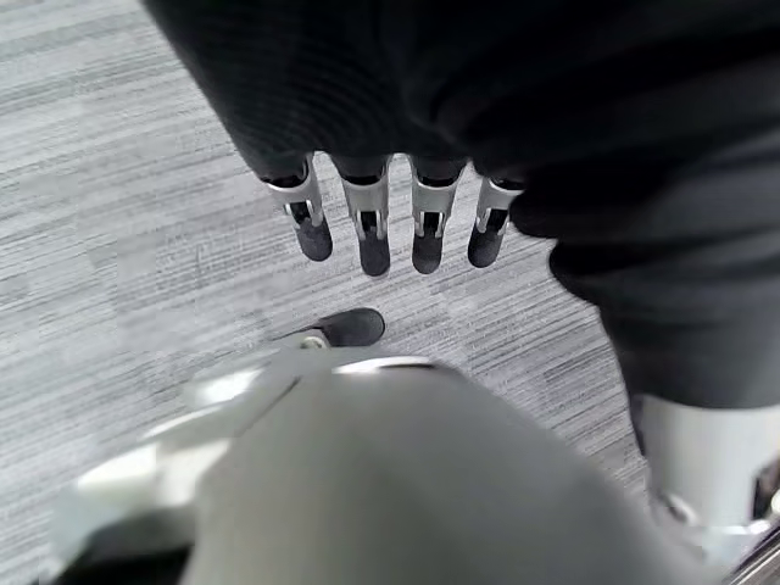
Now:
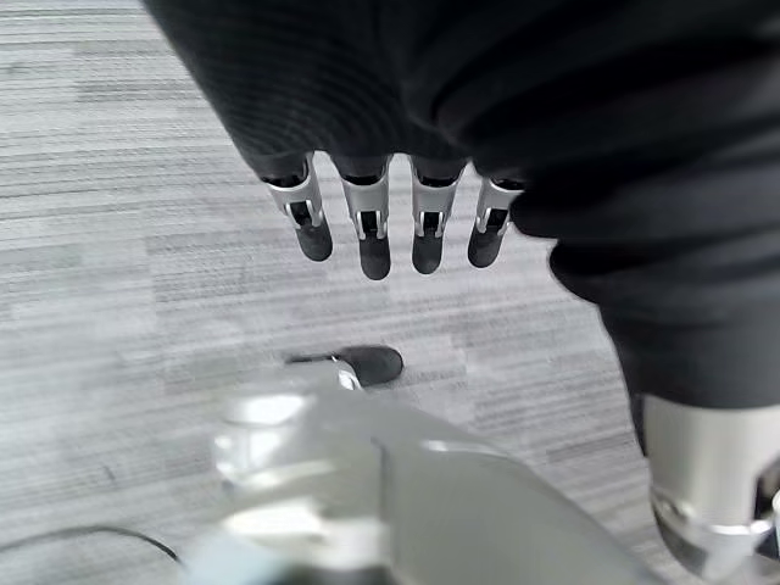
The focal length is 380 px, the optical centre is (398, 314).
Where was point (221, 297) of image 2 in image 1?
[182, 296]
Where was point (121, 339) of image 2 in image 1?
[92, 360]
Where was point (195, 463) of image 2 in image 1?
hidden
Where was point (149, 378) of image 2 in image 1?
[131, 392]
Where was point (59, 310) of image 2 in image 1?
[21, 344]
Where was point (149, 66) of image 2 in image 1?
[42, 66]
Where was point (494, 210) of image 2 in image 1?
on the gripper
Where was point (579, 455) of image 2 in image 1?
[579, 372]
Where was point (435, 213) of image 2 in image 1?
on the gripper
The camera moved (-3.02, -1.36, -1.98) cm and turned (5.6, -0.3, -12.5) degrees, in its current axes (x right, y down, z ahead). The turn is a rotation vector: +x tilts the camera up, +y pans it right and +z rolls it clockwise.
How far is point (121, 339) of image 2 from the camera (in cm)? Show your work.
Same point in image 1: (92, 360)
Lens distortion: small
Corrected for the turn = (92, 360) rotated by (-5.6, 0.3, 12.5) degrees = (86, 330)
Parallax in x = 86 − 121 = -35 px
Pixels from centre = 86 − 398 = -312 px
Depth = (focal length × move right − pixels from centre × move ahead) / parallax = (380 × (-3.02) − (-312) × (-1.98)) / (-35) = (-1147.6 − 617.76) / (-35) = -1765.36 / (-35) = 50.4 cm
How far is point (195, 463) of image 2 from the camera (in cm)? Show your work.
Same point in image 1: hidden, so can't triangulate
Depth by eye ≈ 50.8 cm
